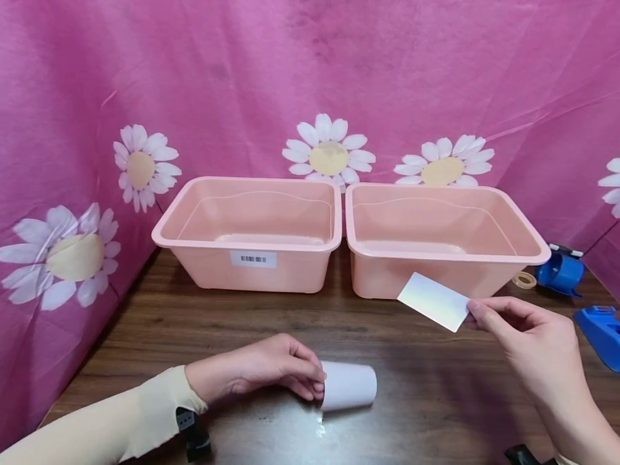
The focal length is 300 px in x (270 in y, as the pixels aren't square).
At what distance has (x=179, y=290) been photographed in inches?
24.48

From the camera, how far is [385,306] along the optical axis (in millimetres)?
587

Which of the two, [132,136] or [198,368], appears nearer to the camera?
[198,368]

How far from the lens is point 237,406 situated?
1.475 feet

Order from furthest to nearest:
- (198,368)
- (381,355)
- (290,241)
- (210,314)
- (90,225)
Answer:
1. (290,241)
2. (210,314)
3. (381,355)
4. (90,225)
5. (198,368)

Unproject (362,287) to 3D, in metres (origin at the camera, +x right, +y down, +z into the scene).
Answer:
(0.102, 0.117, 0.570)

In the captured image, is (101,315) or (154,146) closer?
(101,315)

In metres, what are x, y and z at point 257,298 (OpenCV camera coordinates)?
(-0.106, 0.149, 0.607)

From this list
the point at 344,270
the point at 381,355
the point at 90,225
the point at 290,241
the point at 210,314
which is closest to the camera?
the point at 90,225

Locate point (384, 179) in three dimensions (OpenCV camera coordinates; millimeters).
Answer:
(156, -123, 617)

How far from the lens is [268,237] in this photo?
74.1 centimetres

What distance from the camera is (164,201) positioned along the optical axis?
0.666 m

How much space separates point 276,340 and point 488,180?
0.532 metres

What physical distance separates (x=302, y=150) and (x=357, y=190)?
0.151m

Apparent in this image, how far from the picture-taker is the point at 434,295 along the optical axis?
0.378 metres

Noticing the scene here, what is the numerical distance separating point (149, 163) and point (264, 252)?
0.316 m

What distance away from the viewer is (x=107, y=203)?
0.459 m

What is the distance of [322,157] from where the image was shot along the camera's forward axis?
59.1 centimetres

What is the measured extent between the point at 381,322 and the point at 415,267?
0.148m

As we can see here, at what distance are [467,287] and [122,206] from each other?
0.615 meters

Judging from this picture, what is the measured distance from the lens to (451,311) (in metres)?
0.367

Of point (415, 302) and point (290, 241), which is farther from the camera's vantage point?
point (290, 241)

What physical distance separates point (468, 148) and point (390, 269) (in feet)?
0.936
